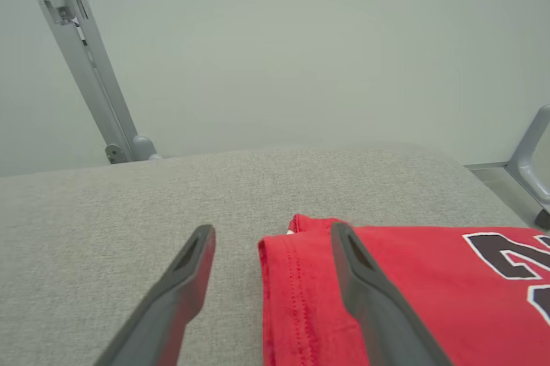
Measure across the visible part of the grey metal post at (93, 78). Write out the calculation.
Physical size ~ 7.4 cm
Edges: (78, 86), (113, 70)
Size in the image = sqrt((113 - 78)**2 + (86 - 70)**2) = 38 px
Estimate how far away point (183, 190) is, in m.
0.288
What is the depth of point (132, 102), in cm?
59.6
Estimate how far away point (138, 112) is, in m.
0.611
